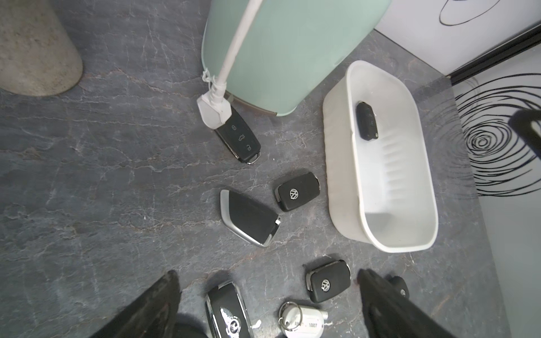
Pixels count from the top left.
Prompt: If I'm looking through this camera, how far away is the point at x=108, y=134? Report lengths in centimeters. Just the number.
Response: 17.8

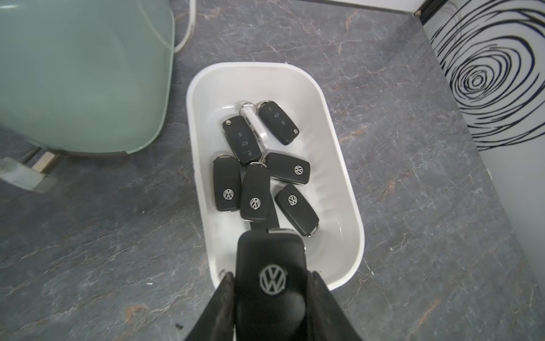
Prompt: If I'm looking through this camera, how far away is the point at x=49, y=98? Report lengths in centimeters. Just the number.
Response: 12.5

